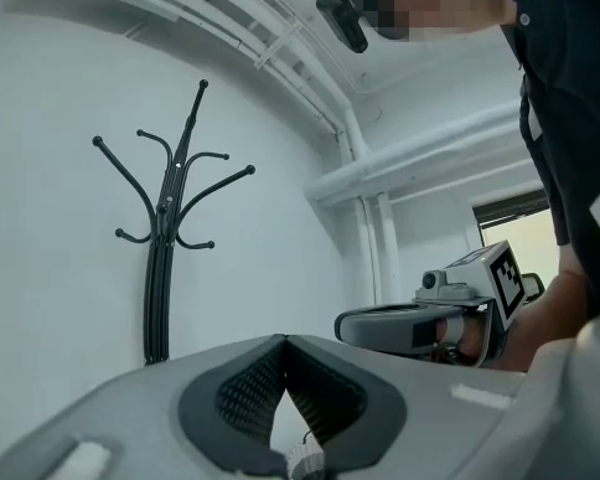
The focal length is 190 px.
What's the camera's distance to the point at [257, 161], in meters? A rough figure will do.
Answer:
1.13
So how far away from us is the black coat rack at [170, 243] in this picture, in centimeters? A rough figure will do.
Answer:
35
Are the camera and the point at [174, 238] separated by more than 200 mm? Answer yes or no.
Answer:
yes
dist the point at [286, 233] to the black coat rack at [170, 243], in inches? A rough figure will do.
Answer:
35
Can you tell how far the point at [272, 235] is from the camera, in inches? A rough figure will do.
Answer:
44
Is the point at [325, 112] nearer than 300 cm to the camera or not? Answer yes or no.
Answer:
yes
